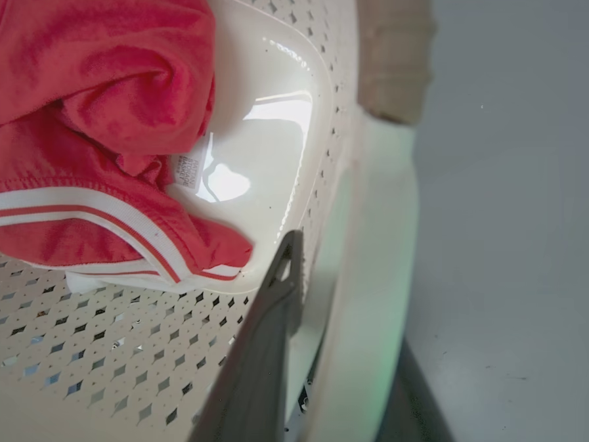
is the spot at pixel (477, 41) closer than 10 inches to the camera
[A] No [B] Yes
A
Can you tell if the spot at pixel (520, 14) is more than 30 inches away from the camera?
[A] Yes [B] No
B
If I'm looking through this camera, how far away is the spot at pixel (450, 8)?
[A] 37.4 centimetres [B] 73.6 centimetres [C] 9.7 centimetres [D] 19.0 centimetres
A
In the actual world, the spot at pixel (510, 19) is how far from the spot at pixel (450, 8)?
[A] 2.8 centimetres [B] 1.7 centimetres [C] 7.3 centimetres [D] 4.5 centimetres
C
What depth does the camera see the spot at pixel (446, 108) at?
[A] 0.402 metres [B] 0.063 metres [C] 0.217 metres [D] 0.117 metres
A
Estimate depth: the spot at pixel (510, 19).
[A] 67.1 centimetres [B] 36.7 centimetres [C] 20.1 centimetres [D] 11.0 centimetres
B
